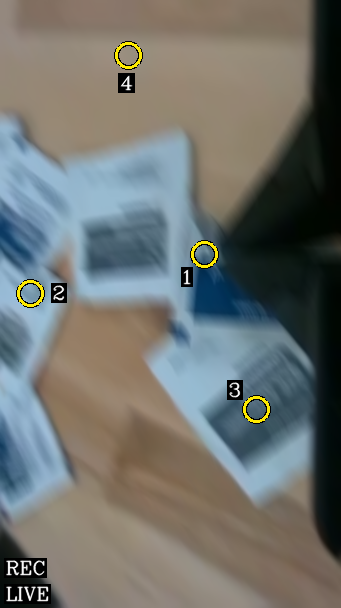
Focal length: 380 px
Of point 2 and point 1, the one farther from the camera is point 2.
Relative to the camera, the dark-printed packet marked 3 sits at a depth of 11.3 centimeters.
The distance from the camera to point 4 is 13.3 centimeters.
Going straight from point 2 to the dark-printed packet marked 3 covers 10.2 centimeters.
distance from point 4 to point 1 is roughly 8.1 centimeters
